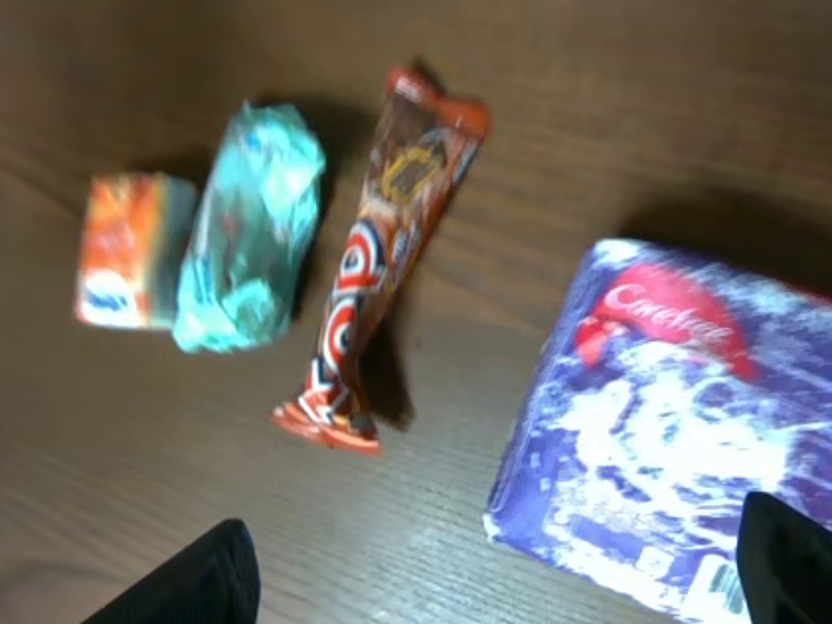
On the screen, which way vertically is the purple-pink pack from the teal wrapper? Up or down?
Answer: down
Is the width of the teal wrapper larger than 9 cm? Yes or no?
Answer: no
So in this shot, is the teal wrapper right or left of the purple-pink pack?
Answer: left
